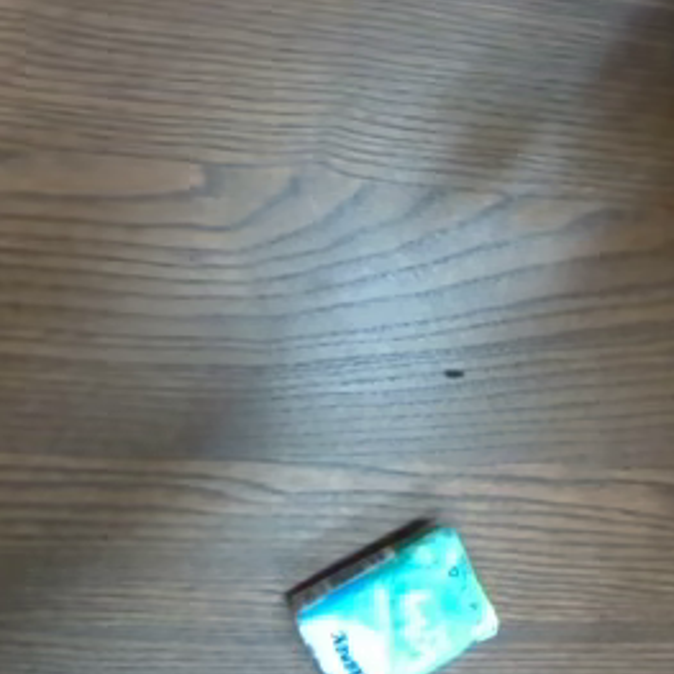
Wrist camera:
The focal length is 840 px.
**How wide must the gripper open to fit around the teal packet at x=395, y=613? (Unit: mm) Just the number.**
72

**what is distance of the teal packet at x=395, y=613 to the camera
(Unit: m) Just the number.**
0.341

